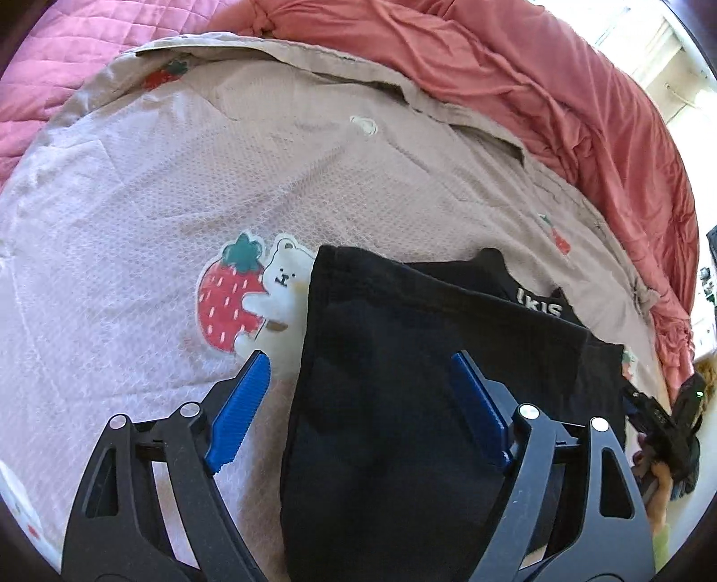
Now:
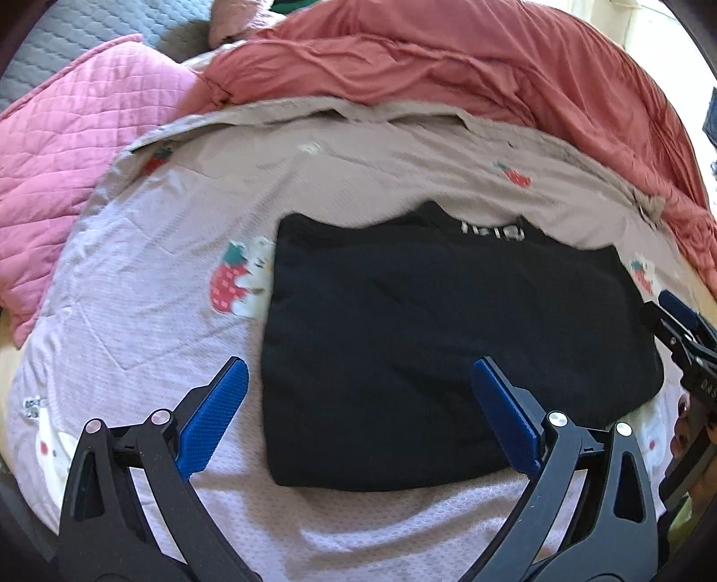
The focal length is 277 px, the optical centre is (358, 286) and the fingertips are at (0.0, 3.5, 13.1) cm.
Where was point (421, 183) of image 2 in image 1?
[482, 218]
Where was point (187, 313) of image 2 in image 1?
[161, 334]
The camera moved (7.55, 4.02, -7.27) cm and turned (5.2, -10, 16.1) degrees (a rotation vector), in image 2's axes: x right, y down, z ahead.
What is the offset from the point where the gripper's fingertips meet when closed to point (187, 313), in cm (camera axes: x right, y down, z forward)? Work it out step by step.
Same point in image 1: (161, 334)
Lens distortion: too large to triangulate
Estimated depth: about 20.7 cm
Right of the camera: about -14.8 cm
Down from the camera: about 2.4 cm
Offset = (right, down, depth) - fingertips = (-14.8, 2.4, 20.7) - (0.0, 3.5, 13.1) = (-14.8, -1.1, 7.6) cm
Between the fingers? no
